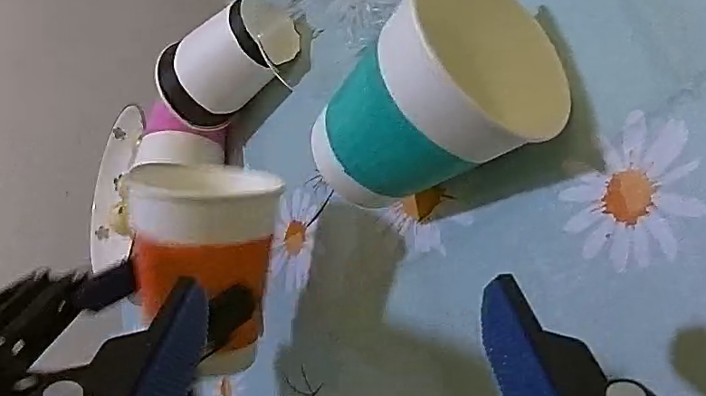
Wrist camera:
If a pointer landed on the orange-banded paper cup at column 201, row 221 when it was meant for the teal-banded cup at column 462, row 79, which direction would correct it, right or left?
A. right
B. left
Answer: A
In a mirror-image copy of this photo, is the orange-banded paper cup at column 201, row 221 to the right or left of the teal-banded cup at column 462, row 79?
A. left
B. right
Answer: B
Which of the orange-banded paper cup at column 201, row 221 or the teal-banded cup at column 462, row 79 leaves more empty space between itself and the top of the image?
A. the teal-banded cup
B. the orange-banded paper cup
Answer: B
